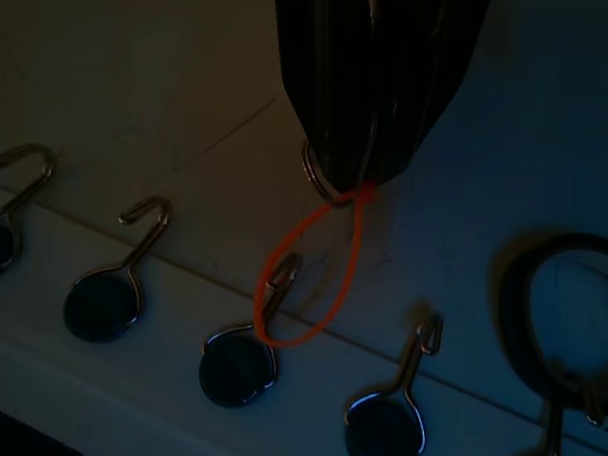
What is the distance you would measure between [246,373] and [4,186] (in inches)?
3.95

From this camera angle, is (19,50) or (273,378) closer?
(273,378)

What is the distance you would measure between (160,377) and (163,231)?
0.04m

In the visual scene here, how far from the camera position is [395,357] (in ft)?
0.39

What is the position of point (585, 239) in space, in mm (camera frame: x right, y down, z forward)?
(82, 3, 124)

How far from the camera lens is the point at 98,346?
0.420 ft

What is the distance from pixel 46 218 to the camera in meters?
0.14

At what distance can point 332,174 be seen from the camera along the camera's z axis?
0.09m

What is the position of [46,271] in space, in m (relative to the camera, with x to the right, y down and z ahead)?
(-0.078, 0.013, 0.136)

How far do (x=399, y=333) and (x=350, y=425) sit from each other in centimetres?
2.8

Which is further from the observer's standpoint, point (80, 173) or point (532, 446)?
point (80, 173)

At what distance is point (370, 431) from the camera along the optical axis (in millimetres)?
111

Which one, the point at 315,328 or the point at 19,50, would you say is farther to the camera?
the point at 19,50

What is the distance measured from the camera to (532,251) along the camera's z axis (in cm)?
12.5

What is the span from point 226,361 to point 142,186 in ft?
0.20

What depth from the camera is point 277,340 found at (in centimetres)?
12.3

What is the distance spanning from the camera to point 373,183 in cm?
9.4

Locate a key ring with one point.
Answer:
[315, 176]
